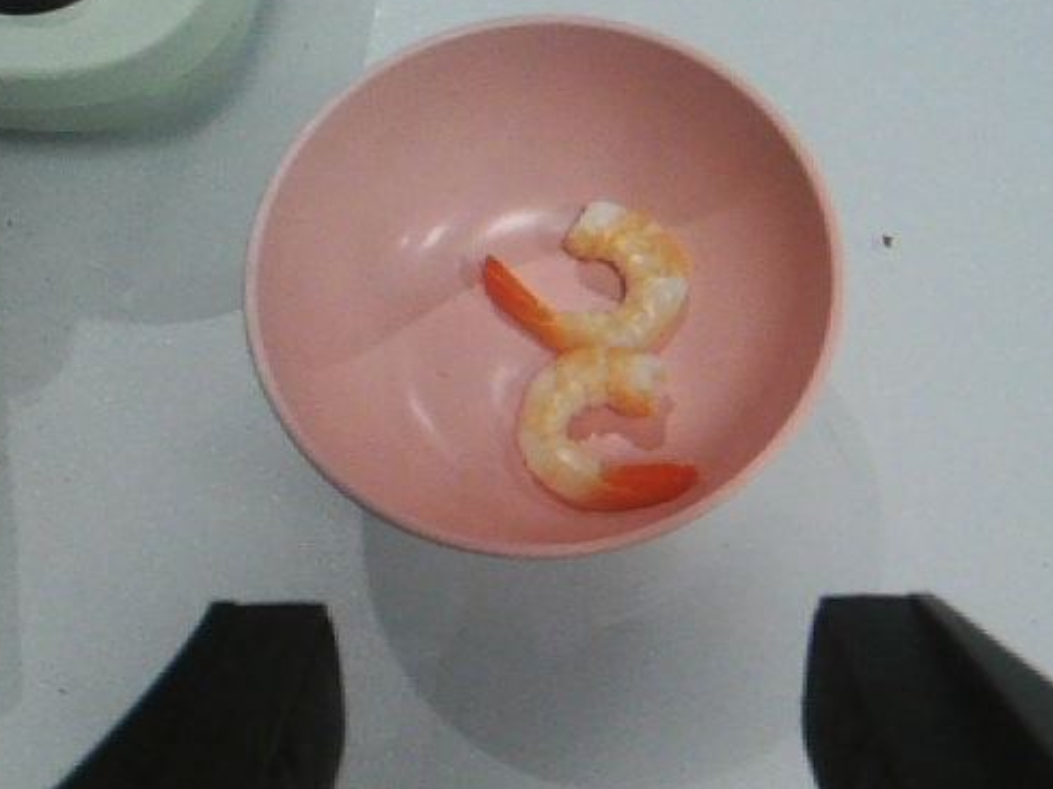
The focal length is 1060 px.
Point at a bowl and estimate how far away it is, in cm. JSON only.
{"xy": [473, 145], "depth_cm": 28.1}
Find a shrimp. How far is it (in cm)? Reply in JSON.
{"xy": [587, 378], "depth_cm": 27.5}
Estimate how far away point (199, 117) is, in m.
0.327
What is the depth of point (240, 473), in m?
0.288
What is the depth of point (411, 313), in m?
0.287
